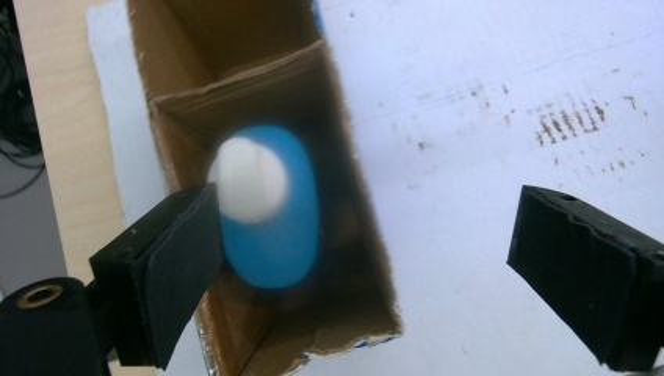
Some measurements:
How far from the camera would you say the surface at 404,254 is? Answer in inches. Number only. 12.7
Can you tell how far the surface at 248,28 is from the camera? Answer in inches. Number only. 11.5
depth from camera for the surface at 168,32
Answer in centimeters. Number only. 22.7
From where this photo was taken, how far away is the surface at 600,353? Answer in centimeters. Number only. 6.8
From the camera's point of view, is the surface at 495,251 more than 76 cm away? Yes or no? no
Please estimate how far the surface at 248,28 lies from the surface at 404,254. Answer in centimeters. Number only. 24.7
